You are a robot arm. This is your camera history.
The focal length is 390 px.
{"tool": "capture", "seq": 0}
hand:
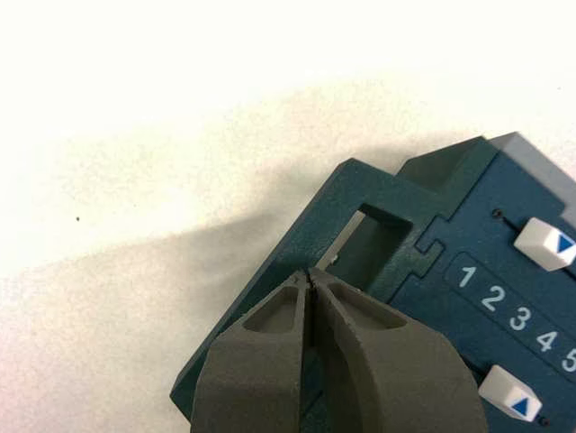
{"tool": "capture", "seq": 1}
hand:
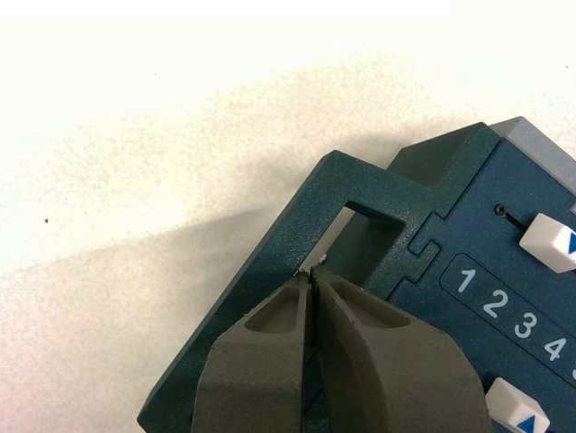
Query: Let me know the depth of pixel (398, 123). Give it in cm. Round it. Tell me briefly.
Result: Along the camera's viewing axis, pixel (398, 123) is 22 cm out.
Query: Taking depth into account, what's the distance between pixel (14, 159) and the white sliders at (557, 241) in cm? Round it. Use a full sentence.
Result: Measured point to point, pixel (14, 159) and the white sliders at (557, 241) are 25 cm apart.
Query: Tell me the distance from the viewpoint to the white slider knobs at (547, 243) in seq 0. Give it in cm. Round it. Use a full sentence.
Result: Looking through the camera, the white slider knobs at (547, 243) in seq 0 is about 15 cm away.
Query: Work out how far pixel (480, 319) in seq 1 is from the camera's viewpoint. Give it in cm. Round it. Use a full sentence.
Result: The camera is separated from pixel (480, 319) in seq 1 by 14 cm.
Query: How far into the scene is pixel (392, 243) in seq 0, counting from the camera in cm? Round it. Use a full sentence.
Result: The camera sees pixel (392, 243) in seq 0 at a depth of 16 cm.
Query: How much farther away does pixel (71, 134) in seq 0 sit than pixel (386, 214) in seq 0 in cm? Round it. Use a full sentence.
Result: Compared with pixel (386, 214) in seq 0, pixel (71, 134) in seq 0 is farther from the lens by 6 cm.
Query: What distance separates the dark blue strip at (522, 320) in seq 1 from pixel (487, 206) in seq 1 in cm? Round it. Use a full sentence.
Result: The actual distance between the dark blue strip at (522, 320) in seq 1 and pixel (487, 206) in seq 1 is close to 4 cm.
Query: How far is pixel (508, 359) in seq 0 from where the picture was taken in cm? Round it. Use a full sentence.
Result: The distance between the lens and pixel (508, 359) in seq 0 is 16 cm.
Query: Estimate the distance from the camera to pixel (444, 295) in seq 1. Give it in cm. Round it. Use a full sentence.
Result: The z-distance from the camera to pixel (444, 295) in seq 1 is 14 cm.
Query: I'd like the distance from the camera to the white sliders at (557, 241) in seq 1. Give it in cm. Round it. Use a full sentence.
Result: From where the picture was taken, the white sliders at (557, 241) in seq 1 is about 13 cm away.
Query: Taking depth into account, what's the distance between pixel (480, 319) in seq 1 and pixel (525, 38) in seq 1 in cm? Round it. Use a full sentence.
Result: Measured in 3D, the distance from pixel (480, 319) in seq 1 to pixel (525, 38) in seq 1 is 18 cm.
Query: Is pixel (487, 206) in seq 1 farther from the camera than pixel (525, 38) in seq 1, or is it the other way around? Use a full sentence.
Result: Ranking pixel (487, 206) in seq 1 and pixel (525, 38) in seq 1 by depth, the farther comes out as pixel (525, 38) in seq 1.
